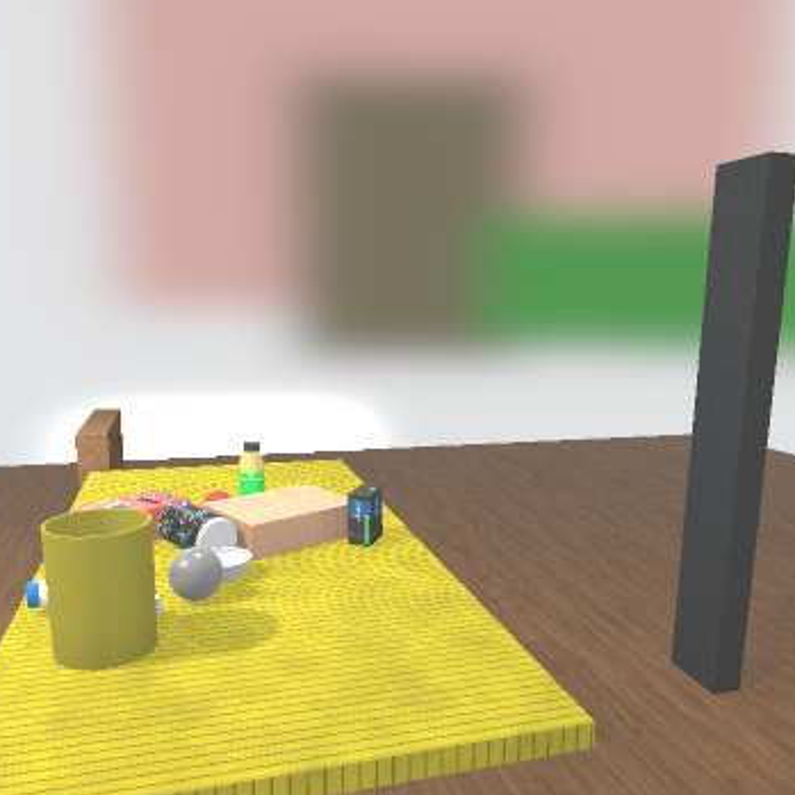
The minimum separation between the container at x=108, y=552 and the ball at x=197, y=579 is 2.3 inches.
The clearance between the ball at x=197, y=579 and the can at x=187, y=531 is 3.1 inches.
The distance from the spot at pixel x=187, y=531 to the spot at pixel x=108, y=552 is 12.5 inches.
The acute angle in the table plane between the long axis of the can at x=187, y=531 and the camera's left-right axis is 47 deg.
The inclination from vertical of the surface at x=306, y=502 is 88 deg.
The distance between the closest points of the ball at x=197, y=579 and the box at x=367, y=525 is 9.6 inches.
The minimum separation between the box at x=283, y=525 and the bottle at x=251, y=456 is 2.6 inches.
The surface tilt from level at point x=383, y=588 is 0 deg.
